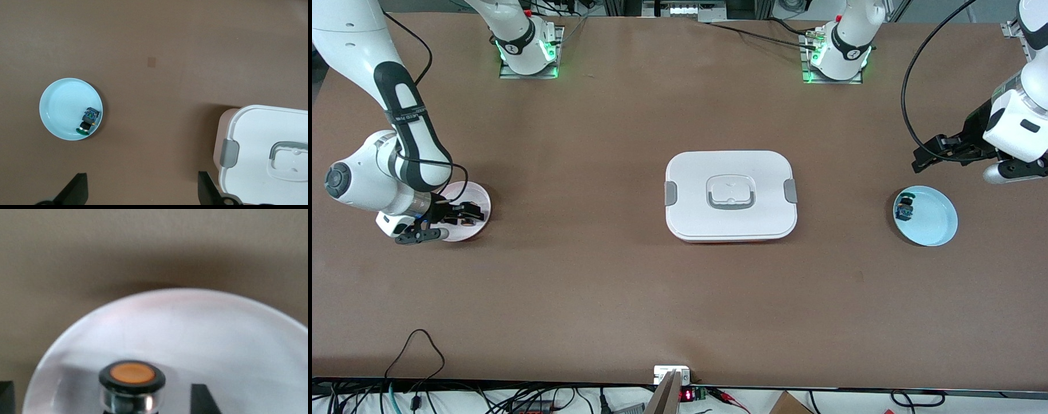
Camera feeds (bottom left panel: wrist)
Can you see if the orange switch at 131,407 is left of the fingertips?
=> no
